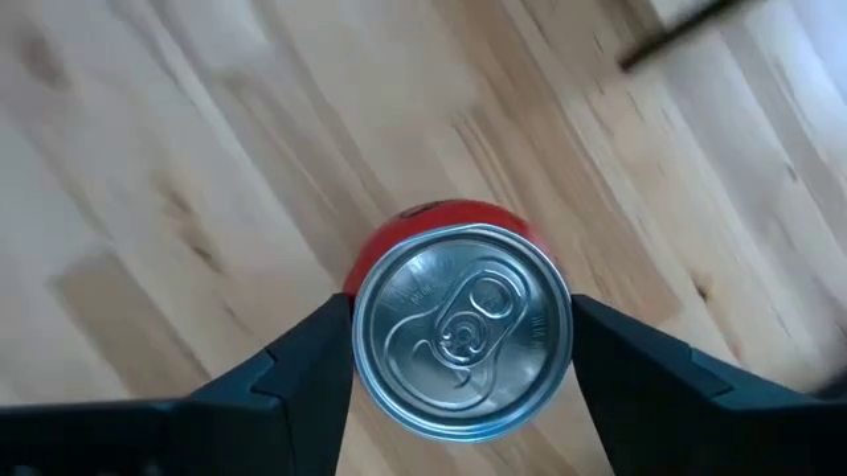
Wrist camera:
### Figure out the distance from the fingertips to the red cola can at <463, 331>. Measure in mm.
~6 mm

